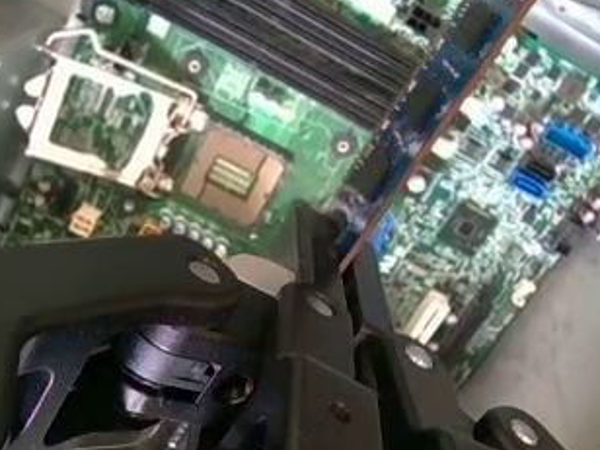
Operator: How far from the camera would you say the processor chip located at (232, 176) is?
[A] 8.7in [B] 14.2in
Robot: B
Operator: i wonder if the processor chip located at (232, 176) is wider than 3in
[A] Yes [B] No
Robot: B
